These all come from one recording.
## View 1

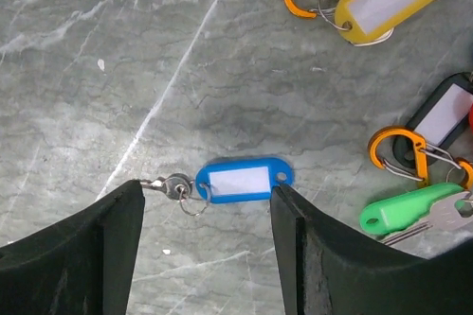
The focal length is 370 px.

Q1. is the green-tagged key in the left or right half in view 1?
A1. right

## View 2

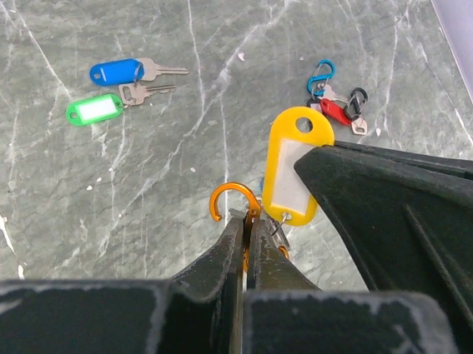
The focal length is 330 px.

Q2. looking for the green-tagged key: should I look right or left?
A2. left

